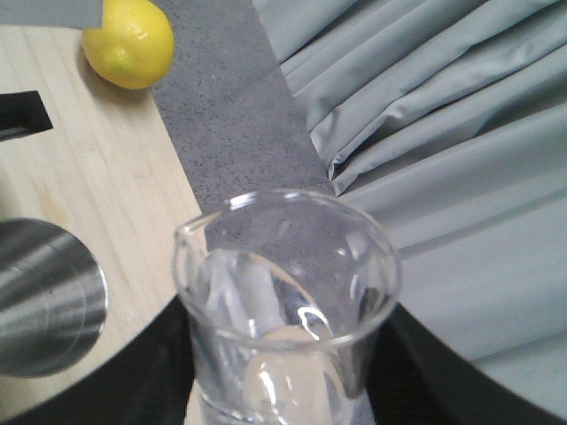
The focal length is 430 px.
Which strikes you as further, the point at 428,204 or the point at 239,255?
the point at 428,204

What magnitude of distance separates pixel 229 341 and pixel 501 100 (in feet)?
1.814

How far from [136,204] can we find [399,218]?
0.434 m

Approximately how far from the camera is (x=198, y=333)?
0.094 meters

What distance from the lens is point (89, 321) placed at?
0.144m

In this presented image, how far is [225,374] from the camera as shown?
8.9 centimetres

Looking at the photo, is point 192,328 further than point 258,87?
No

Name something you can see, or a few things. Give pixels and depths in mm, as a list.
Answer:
- yellow lemon [128, 39]: 307 mm
- pouring lip [379, 320]: 97 mm

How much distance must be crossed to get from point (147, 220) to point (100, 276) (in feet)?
0.612

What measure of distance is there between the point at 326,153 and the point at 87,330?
559 millimetres

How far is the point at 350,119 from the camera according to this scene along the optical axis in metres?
0.644

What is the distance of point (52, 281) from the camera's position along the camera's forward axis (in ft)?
0.455

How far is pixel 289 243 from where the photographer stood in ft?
0.407

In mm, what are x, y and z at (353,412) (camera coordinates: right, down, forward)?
(17, 55, 115)

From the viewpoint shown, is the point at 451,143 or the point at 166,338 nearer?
the point at 166,338

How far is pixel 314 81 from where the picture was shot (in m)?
0.664

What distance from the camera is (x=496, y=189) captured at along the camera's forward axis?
1.955ft

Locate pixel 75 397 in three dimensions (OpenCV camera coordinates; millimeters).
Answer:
(-33, 31, 69)
